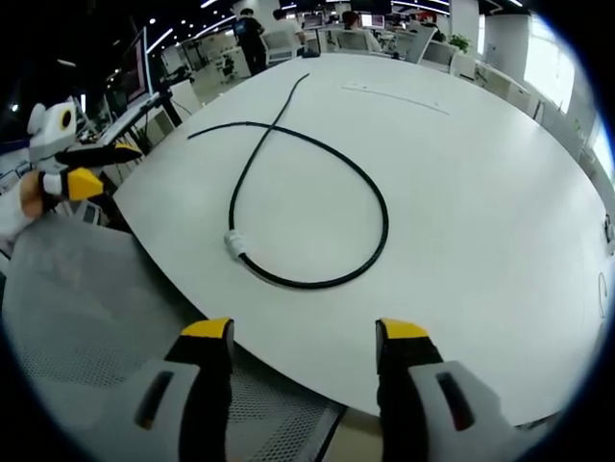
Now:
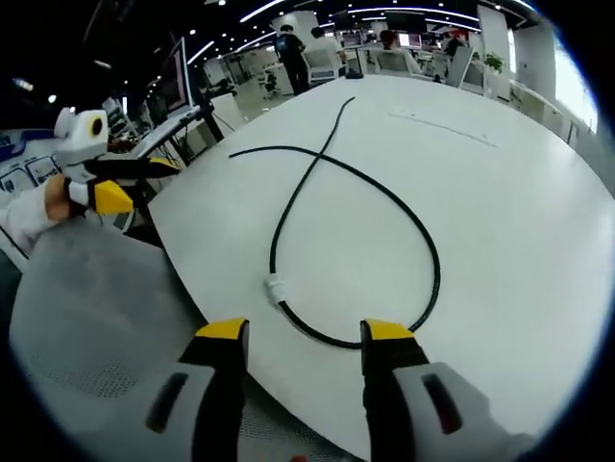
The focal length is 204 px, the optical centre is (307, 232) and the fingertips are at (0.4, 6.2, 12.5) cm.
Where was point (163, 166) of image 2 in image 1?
[128, 150]
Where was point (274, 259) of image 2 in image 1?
[232, 219]
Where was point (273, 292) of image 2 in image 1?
[232, 245]
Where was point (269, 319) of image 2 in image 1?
[232, 273]
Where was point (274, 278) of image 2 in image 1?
[233, 233]
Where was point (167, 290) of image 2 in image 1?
[142, 274]
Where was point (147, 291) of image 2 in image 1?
[122, 277]
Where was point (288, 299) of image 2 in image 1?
[247, 251]
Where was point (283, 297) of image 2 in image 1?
[243, 249]
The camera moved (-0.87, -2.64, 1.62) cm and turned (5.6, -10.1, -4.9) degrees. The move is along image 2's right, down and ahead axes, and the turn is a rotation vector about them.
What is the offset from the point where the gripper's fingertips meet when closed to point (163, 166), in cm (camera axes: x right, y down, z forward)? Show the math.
In image 1: (128, 150)
Lens distortion: too large to triangulate
Depth by eye: about 21.8 cm
Right of the camera: about -19.7 cm
Down from the camera: about -9.1 cm
From the fingertips = (right, down, depth) - fingertips = (-19.7, -9.1, 21.8) - (0.4, 6.2, 12.5) = (-20.1, -15.3, 9.3) cm
Is that point where the fingertips would close? no
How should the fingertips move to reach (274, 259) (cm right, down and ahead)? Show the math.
In image 1: (232, 219)
Lens distortion: small
Corrected for the turn = (232, 219) rotated by (-5.6, 10.1, 4.9) degrees = (271, 235)
Shift in y = 235 - 259 = -24 px
Pixels from centre = 235 - 232 = 3 px
Depth = (focal length * move down - pixels from centre * move ahead) / shift = (204 * (-2.64) - 3 * 1.62) / (-24) = (-538.56 - 4.86) / (-24) = -543.42 / (-24) = 22.6 cm
Right of the camera = (x - centre x) * depth / focal length = (274 - 307) * 22.6 / 204 = -3.7 cm
Down from the camera = (y - centre y) * depth / focal length = (259 - 232) * 22.6 / 204 = 3.0 cm
From the fingertips = (right, down, depth) - fingertips = (-3.7, 3.0, 22.6) - (0.4, 6.2, 12.5) = (-4.1, -3.2, 10.1) cm
Is that point where the fingertips would close? no
